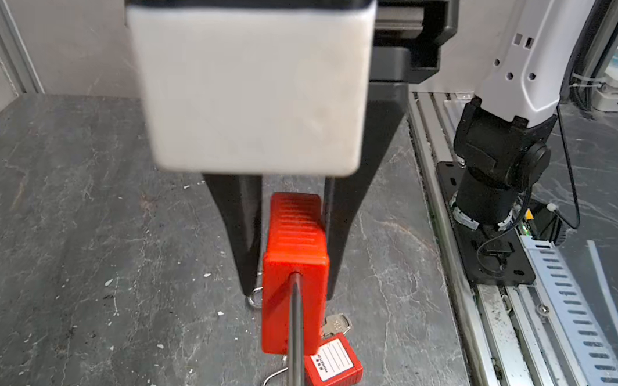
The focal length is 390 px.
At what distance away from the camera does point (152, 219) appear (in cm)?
48.7

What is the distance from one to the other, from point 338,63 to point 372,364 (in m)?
0.343

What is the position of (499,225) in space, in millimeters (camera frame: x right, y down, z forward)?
(223, 36, 466)

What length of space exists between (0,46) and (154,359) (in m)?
0.663

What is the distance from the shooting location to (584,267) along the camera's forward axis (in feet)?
1.461

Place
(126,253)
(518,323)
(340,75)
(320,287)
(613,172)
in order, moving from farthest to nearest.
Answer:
(613,172) → (126,253) → (518,323) → (320,287) → (340,75)

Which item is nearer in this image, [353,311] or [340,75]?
[340,75]

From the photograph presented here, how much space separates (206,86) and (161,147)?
16 mm

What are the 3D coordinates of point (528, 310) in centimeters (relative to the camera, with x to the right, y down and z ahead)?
(22.2, 11.2, 40.1)

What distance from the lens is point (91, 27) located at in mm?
703

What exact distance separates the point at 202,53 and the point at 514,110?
0.378m

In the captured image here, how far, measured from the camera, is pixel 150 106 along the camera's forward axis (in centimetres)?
6.5

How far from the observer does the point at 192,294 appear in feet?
1.333

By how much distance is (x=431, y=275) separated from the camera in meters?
0.435

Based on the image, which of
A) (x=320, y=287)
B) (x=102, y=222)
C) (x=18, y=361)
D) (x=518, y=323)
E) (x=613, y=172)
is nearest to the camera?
(x=320, y=287)

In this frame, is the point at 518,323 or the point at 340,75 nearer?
the point at 340,75

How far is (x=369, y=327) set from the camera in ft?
1.259

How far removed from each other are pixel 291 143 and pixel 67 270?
0.453 metres

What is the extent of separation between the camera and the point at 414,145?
64.0cm

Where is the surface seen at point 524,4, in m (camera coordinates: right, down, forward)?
(0.181, -0.148, 0.341)

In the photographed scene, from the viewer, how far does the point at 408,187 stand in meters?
0.547

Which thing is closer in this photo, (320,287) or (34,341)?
(320,287)

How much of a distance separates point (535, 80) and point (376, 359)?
273 millimetres
